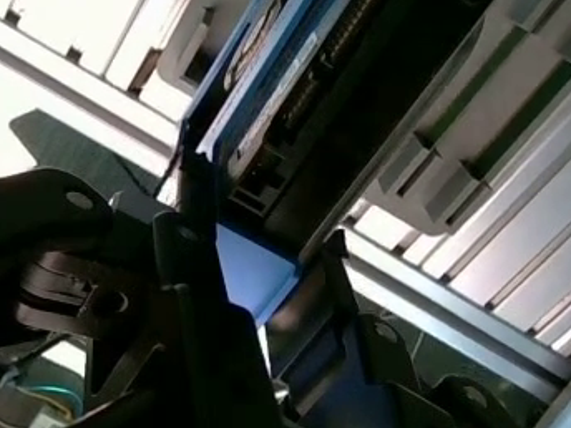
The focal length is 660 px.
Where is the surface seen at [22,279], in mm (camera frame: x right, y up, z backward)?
(-42, -10, -99)

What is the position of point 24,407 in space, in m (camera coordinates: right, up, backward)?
(-0.605, -0.449, -1.431)

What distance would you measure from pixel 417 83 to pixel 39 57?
0.977 feet

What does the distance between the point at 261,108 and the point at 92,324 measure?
0.061 m

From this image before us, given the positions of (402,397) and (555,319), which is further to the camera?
(555,319)

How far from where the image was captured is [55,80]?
382 millimetres

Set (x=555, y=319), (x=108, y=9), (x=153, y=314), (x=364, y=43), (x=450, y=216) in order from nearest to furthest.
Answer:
(x=153, y=314) → (x=364, y=43) → (x=108, y=9) → (x=450, y=216) → (x=555, y=319)

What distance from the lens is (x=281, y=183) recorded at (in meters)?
0.140

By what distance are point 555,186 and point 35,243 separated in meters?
0.392

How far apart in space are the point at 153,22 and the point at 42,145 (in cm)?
96.3

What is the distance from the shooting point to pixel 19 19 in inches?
14.40

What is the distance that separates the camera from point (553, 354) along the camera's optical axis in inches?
19.26

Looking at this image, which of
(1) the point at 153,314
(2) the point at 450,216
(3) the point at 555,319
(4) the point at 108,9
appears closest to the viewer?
(1) the point at 153,314

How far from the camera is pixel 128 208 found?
120 millimetres

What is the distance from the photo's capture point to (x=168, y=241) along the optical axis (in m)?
0.109

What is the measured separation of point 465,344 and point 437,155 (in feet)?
0.532

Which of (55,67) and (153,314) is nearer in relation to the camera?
(153,314)

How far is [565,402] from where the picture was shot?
47.7cm

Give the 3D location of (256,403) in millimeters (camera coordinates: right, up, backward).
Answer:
(-4, -24, -83)

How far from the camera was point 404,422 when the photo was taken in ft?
0.316

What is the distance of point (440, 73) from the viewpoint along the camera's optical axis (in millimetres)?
135

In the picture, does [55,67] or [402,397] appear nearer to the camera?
[402,397]

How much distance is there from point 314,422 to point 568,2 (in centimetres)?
31.7
